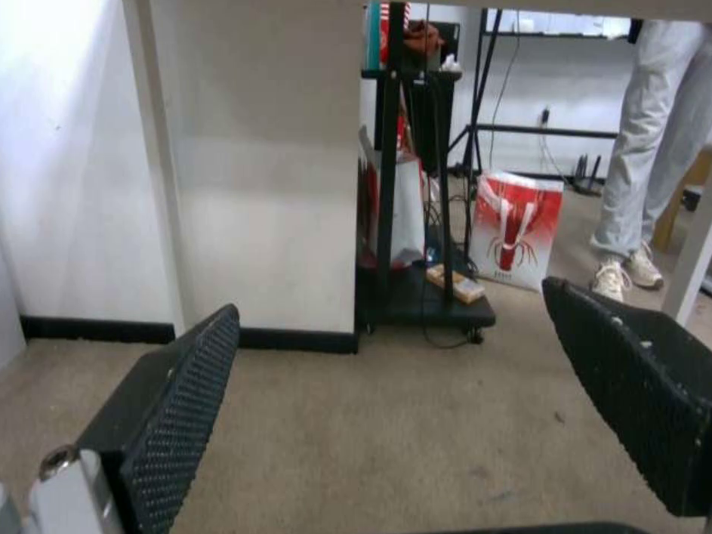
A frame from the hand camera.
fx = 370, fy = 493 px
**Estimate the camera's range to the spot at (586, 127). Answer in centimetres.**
Maybe 283.9 cm.

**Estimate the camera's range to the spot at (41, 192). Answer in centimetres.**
Maybe 89.6 cm.

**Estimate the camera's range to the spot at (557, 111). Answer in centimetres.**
Maybe 281.6 cm.

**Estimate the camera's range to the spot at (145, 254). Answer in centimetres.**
Maybe 94.6 cm.

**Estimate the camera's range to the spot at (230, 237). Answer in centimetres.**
Maybe 92.9 cm.

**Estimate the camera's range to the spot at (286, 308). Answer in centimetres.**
Maybe 98.8 cm.

